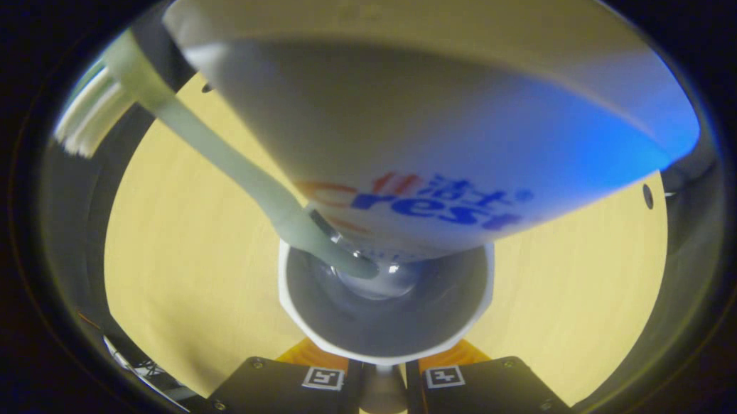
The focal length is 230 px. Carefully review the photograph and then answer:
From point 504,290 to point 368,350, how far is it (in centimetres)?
16.8

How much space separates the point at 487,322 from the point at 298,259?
0.190m

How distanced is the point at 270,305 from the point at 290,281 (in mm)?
149

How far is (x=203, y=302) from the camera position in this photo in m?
0.193

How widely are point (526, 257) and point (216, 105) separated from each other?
48.5 centimetres

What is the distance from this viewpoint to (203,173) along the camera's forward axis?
9.33 inches

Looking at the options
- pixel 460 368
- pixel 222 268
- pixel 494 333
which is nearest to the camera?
pixel 460 368

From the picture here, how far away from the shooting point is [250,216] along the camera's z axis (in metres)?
0.216

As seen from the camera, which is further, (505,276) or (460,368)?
(505,276)

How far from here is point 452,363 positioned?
6.5cm

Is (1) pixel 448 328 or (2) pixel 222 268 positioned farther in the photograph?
(2) pixel 222 268

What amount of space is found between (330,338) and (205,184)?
0.861ft

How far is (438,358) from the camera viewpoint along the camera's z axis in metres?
0.070

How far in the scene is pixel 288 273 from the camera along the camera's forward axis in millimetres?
80

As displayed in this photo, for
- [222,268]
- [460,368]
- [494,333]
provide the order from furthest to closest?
1. [222,268]
2. [494,333]
3. [460,368]

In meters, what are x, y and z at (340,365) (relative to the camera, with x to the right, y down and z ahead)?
(-0.012, 0.070, 0.068)

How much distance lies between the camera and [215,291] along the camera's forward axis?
19.6 centimetres

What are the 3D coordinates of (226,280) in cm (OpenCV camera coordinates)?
(-15.6, 8.8, 19.9)

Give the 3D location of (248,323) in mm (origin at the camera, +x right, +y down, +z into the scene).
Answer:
(-129, 137, 185)

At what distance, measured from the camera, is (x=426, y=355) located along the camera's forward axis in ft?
0.217

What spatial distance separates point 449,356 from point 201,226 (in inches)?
11.04

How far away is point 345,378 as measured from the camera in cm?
5.8
